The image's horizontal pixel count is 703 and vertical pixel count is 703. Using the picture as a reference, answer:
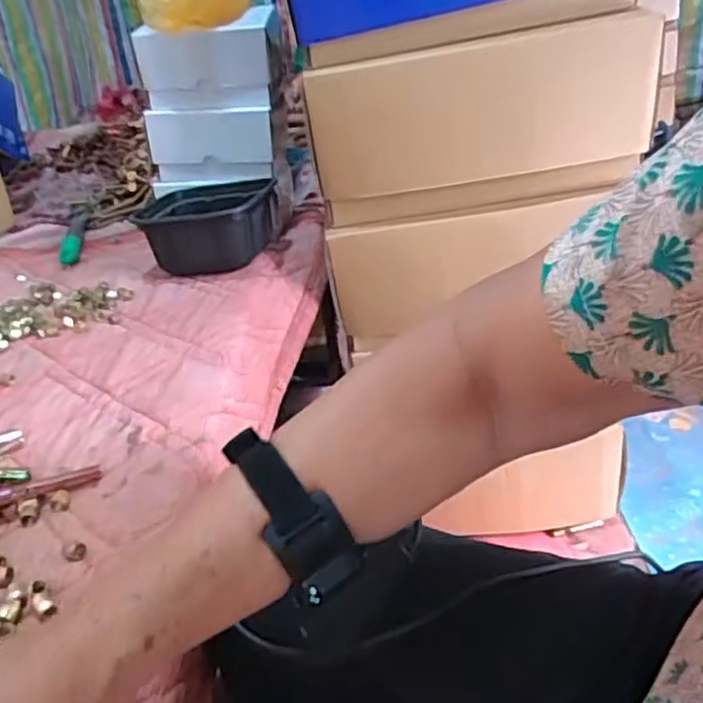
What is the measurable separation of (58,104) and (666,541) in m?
1.96

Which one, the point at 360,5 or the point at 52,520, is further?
the point at 360,5

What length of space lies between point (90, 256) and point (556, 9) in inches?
27.22

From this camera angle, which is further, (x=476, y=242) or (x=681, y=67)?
(x=681, y=67)

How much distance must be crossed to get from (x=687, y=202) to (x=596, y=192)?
600 mm

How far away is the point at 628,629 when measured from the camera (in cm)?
43.2

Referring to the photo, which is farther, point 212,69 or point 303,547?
point 212,69

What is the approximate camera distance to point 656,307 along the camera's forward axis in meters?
0.26

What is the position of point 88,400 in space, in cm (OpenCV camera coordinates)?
(-24.6, 4.6, 61.7)

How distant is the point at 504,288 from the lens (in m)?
0.34

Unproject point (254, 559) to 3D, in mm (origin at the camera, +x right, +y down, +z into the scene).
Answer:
(-45, 97, 310)

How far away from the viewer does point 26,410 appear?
24.11 inches

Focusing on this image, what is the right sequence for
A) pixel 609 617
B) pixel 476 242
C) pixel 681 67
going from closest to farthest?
1. pixel 609 617
2. pixel 476 242
3. pixel 681 67

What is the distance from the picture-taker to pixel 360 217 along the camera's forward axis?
32.02 inches

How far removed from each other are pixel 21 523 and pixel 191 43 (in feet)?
2.06

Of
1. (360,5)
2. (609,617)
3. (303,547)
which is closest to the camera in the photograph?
(303,547)

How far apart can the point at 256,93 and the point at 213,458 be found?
1.790ft

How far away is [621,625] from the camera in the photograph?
1.422 ft

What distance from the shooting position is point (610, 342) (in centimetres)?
27.4

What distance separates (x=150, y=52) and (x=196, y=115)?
92 mm

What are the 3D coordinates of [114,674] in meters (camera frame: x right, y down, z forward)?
(-0.101, 0.138, 0.281)

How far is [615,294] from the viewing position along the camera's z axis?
0.878 ft

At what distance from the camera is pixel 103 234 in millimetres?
1072
